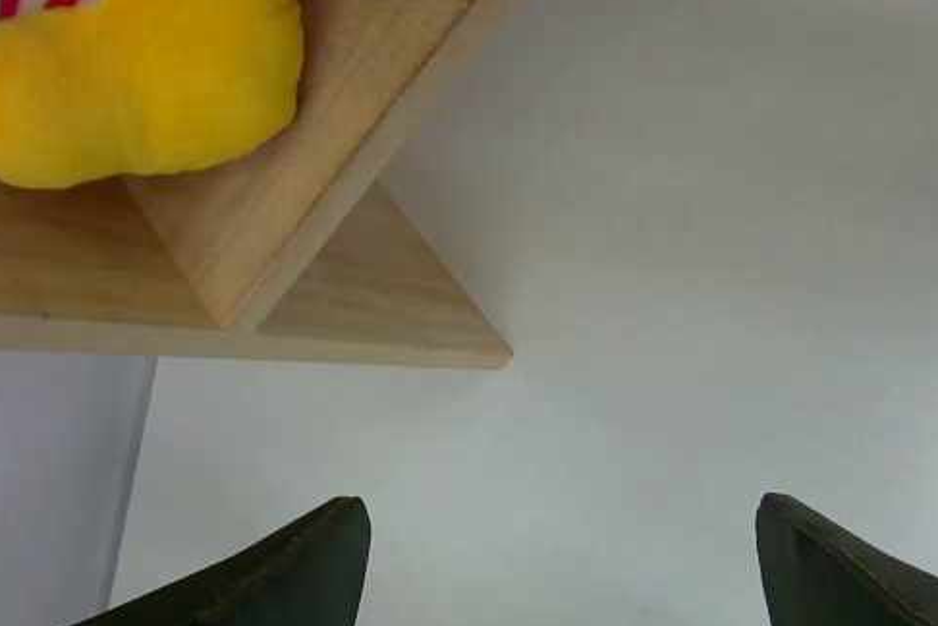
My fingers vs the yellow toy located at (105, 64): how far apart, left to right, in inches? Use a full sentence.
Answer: The lateral shift required before the jaws line up with the yellow toy located at (105, 64) is 4.6 inches to the left.
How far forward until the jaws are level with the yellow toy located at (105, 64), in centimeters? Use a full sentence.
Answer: Only counting the approach direction, the yellow toy located at (105, 64) is forward of the fingertip plane by 10.8 centimeters.
